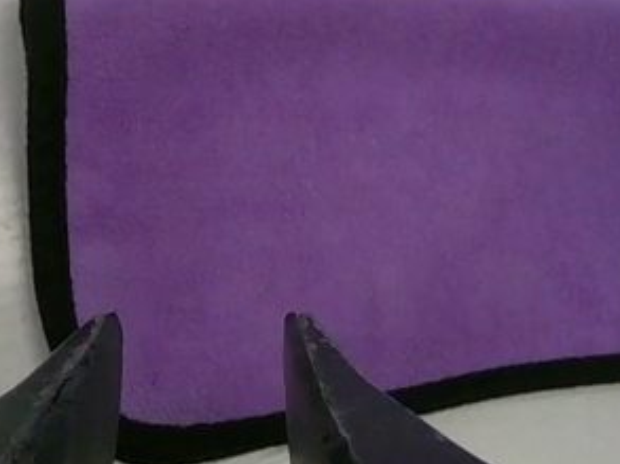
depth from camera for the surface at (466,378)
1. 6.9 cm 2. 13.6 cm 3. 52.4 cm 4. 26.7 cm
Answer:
4
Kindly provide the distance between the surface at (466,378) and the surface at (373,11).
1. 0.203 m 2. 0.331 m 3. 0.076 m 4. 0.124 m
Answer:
4
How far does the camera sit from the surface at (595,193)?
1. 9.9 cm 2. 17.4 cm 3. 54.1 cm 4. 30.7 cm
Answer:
4
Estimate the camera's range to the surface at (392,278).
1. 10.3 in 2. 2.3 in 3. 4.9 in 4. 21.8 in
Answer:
1
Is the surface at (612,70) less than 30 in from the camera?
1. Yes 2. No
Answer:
1
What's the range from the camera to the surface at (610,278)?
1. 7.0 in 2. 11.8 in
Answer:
2
